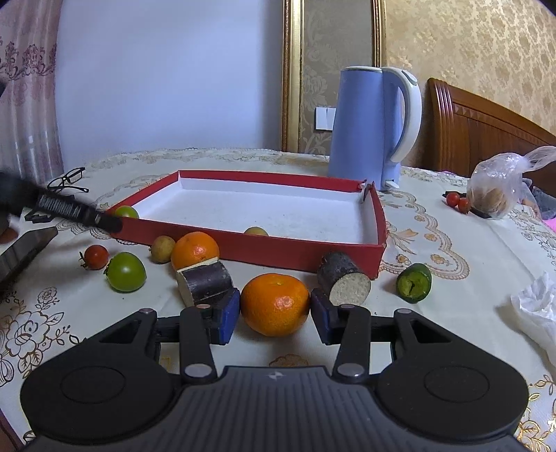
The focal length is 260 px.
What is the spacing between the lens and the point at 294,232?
0.299 m

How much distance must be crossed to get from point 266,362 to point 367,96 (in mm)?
431

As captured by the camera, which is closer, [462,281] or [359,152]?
[462,281]

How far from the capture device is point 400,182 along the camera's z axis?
50.4 cm

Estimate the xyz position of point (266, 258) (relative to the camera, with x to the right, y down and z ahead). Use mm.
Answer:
(-8, 23, 233)

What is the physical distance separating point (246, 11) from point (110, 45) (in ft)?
2.187

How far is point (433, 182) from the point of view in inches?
20.75

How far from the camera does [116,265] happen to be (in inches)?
7.42

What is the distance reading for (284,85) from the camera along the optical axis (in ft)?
2.813

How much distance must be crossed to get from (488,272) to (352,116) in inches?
13.28

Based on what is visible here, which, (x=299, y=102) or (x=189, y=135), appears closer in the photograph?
(x=299, y=102)

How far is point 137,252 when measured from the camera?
0.254 metres

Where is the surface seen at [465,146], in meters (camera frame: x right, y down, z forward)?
(0.829, -0.369, 0.863)

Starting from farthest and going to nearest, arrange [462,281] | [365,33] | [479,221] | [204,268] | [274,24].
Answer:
[274,24] > [365,33] > [479,221] > [462,281] > [204,268]

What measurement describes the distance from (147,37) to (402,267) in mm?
1289

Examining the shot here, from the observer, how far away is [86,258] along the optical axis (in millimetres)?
213

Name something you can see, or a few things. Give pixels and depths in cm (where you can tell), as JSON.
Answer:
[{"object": "tissue", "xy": [535, 306]}, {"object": "green tomato", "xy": [125, 272], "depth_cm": 18.9}, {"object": "small brown fruit", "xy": [162, 243], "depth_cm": 23.4}, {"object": "blue kettle", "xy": [374, 127], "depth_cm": 40.6}, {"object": "red box", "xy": [263, 249], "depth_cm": 22.7}, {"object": "phone", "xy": [24, 250]}]

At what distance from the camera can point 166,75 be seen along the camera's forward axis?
915 millimetres
